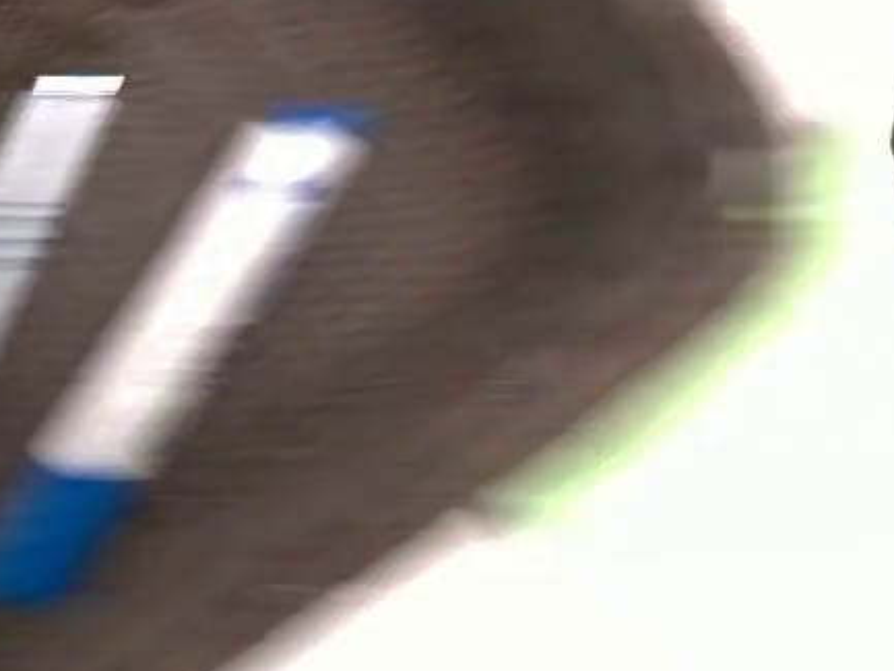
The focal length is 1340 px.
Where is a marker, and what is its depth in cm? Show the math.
Position in the image: (290, 162)
Edges: (114, 321), (208, 382)
Size in the image = √((208 − 114)² + (382 − 321)²) = 112 px
Physical size ≈ 3.1 cm
Distance = focal length × physical size ÷ size in the image = 1340 × 3.1 ÷ 112 = 37.1 cm
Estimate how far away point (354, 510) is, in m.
0.244
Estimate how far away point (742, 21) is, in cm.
34.6
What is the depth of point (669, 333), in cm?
24.1
